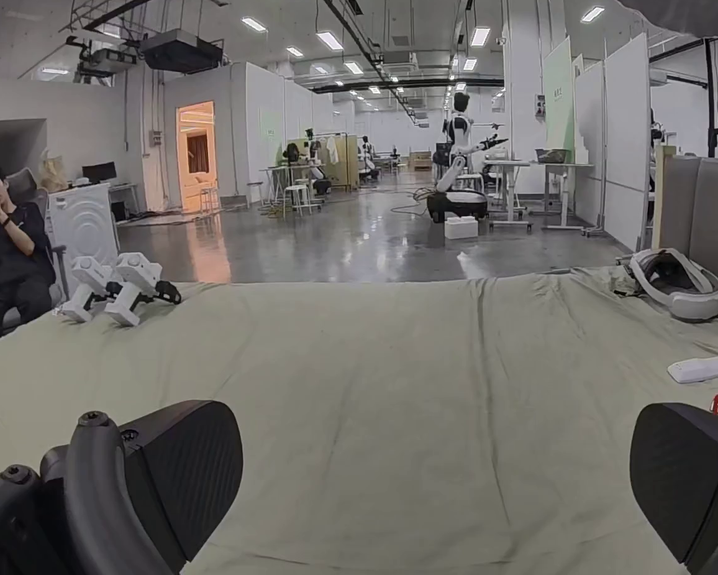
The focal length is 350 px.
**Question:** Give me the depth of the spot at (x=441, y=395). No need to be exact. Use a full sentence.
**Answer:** From the look of it, the spot at (x=441, y=395) is 0.5 m from the camera.

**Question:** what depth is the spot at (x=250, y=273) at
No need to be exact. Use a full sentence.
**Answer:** The distance between the lens and the spot at (x=250, y=273) is 3.1 m.

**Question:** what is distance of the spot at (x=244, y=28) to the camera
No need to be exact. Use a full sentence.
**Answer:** From where the picture was taken, the spot at (x=244, y=28) is about 6.0 m away.

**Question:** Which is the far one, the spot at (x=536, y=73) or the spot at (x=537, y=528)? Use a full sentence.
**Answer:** Given the spot at (x=536, y=73) and the spot at (x=537, y=528), the farther one from the lens is the spot at (x=536, y=73).

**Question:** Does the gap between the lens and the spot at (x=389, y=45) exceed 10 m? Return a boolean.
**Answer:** false

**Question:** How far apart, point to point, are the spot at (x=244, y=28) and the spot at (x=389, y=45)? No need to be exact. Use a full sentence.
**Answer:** The straight-line distance between the spot at (x=244, y=28) and the spot at (x=389, y=45) is 3.2 m.

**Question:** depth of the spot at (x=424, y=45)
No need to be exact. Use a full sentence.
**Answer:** Relative to the camera, the spot at (x=424, y=45) sits at a depth of 6.4 m.

